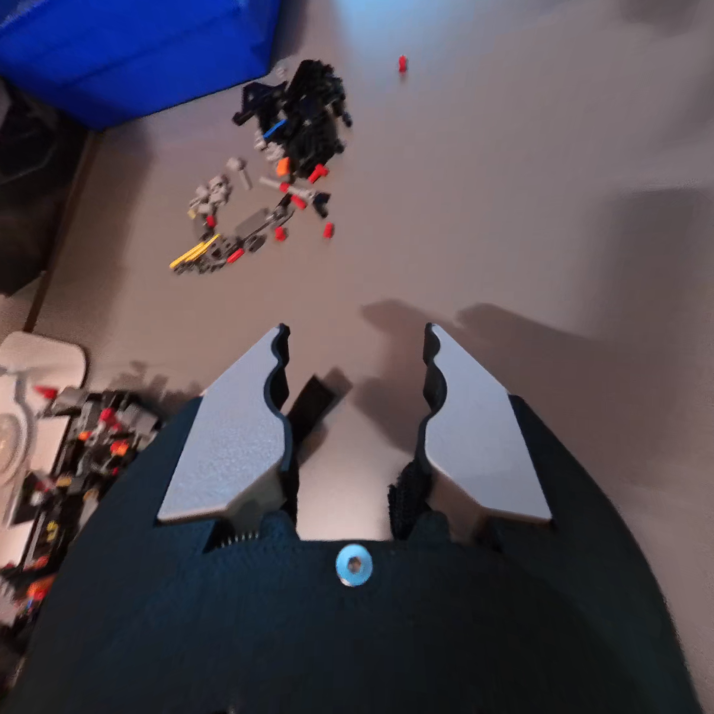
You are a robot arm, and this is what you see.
Question: i need the depth for the point at (x=406, y=501)
A) 0.16 m B) 0.10 m
Answer: A

Question: Camera distance of the point at (x=252, y=285)?
A) 0.24 m B) 0.53 m C) 0.11 m
Answer: A

Question: When you look at this photo, can you tell me which of the two, the point at (x=661, y=699) or the point at (x=560, y=144), is positioned farther away from the camera that took it?
A) the point at (x=560, y=144) B) the point at (x=661, y=699)
Answer: A

Question: Need depth of the point at (x=684, y=583) from the camera.
A) 0.25 m B) 0.06 m C) 0.49 m D) 0.13 m
Answer: D

Question: Is the point at (x=599, y=26) more than 0.5 m from where the picture was taken?
A) Yes B) No
Answer: B

Question: Estimate, in the real 3D scene, the distance from the point at (x=661, y=699) to the point at (x=406, y=501).
A) 0.31 m B) 0.49 m C) 0.13 m D) 0.20 m
Answer: C

Question: Work out how far the point at (x=684, y=583) is from the point at (x=599, y=26).
A) 0.31 m B) 0.18 m
Answer: A

Question: From where this photo was taken, how far away is the point at (x=356, y=518)?
A) 0.18 m B) 0.28 m
Answer: A

